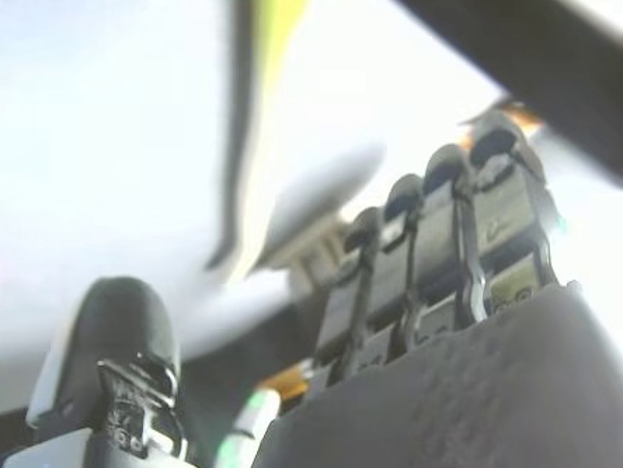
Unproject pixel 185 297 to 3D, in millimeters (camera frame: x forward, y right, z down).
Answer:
(511, -138, 70)

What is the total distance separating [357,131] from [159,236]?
160 millimetres

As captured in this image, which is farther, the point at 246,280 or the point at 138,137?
the point at 246,280

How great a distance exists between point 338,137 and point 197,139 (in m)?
0.095

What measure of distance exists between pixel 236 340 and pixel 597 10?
0.814 meters

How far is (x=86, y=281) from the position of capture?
1.179 feet

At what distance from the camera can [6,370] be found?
1.595 feet

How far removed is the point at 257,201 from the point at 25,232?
136mm

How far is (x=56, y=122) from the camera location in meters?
0.200

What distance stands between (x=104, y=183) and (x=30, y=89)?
0.078m

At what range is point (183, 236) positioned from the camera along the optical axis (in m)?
0.356

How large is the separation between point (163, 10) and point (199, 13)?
0.013 m

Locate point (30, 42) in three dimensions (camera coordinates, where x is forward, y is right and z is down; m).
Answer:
(0.163, -0.093, -0.063)

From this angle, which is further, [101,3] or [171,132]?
[171,132]

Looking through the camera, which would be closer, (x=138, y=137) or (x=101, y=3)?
(x=101, y=3)

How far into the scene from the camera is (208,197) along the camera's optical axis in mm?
314

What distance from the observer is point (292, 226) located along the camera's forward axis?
1.410 feet

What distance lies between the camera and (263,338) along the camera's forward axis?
93.5cm

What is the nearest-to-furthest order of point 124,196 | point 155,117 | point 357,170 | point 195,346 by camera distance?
point 155,117, point 124,196, point 357,170, point 195,346

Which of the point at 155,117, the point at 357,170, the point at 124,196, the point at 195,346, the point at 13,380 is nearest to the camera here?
the point at 155,117

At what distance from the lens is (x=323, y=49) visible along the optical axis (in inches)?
8.62

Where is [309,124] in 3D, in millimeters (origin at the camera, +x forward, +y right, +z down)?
(275, -1, -64)

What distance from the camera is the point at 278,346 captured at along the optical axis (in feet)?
3.064
